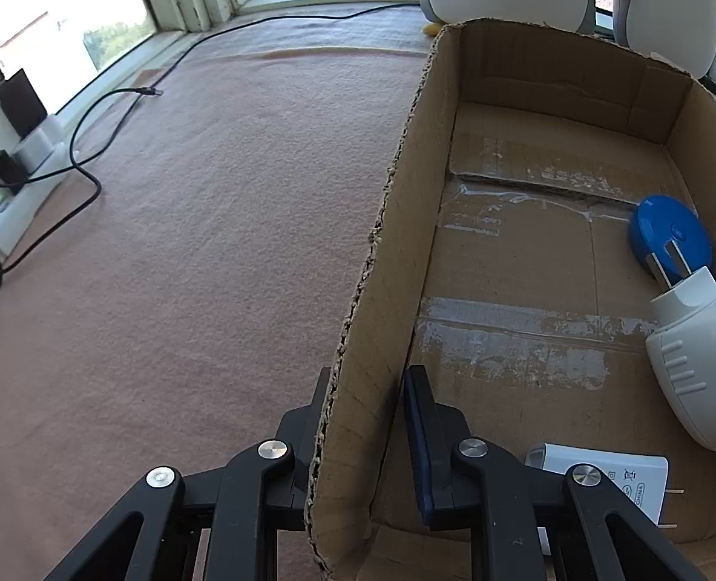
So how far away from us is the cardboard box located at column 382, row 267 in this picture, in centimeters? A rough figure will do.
The depth is 10 centimeters.
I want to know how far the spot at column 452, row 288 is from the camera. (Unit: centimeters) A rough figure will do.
The spot at column 452, row 288 sits about 15 centimeters away.
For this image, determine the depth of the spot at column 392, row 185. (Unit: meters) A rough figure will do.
Close to 0.10 meters.
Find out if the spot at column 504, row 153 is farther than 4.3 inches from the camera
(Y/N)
Y
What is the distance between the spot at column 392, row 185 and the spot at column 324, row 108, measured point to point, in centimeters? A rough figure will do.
They're about 17 centimeters apart.
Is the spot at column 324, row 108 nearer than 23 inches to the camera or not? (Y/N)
Y
